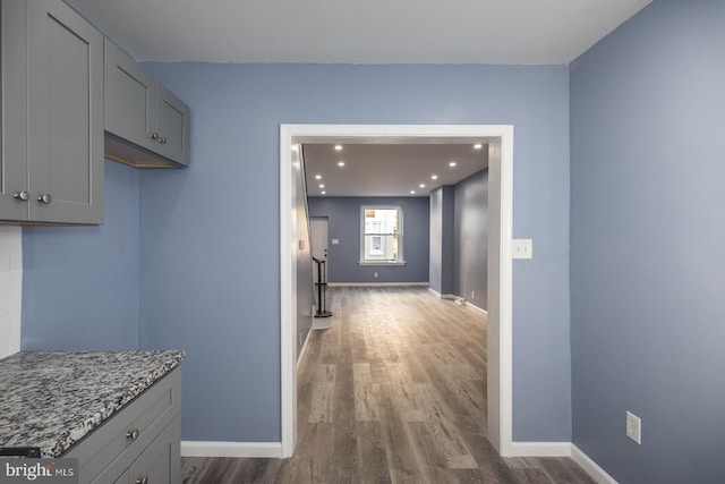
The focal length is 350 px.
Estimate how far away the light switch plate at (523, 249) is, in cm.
229.1
